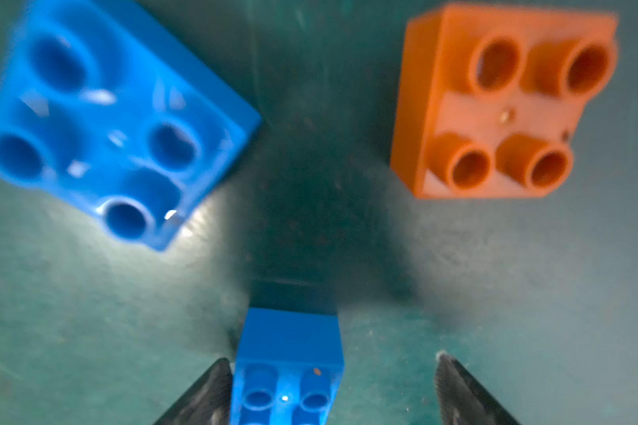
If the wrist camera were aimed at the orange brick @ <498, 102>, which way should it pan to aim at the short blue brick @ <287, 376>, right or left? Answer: left
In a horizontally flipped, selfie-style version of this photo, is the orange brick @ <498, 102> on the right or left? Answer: left
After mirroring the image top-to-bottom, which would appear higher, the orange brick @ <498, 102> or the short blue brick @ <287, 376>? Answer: the short blue brick
